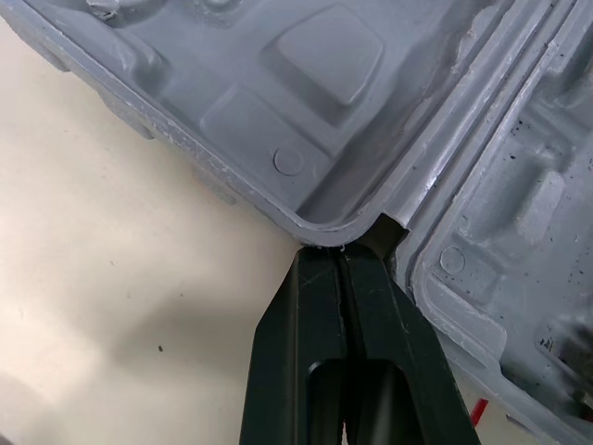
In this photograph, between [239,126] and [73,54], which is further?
[239,126]

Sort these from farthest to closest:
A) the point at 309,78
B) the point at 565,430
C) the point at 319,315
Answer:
the point at 309,78 → the point at 565,430 → the point at 319,315

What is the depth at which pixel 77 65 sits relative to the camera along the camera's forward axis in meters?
0.076

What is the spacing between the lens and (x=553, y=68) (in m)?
0.112

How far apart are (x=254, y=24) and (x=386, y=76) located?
0.148 ft

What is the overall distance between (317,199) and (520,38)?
3.01 inches

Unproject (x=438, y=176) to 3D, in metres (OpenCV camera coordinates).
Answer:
(0.034, -0.011, 0.086)

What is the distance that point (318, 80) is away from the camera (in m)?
0.112

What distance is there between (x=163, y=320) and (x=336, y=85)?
0.085 metres

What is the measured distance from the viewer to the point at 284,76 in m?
0.111

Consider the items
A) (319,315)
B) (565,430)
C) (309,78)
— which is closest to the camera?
(319,315)

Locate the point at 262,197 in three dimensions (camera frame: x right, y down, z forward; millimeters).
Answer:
(-7, -5, 78)

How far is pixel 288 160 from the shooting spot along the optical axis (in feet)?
0.343

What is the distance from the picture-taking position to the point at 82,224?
96mm

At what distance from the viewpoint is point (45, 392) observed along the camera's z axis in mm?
85

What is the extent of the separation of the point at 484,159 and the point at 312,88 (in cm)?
5.3

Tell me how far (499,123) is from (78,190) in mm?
113

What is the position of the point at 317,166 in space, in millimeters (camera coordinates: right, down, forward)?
(6, -16, 105)

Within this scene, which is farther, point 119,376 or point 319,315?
point 119,376

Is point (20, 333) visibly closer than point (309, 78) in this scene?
Yes

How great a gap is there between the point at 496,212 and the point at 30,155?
0.444 feet

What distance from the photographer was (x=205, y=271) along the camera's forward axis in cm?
9.9

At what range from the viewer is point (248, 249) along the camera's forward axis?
0.100 m
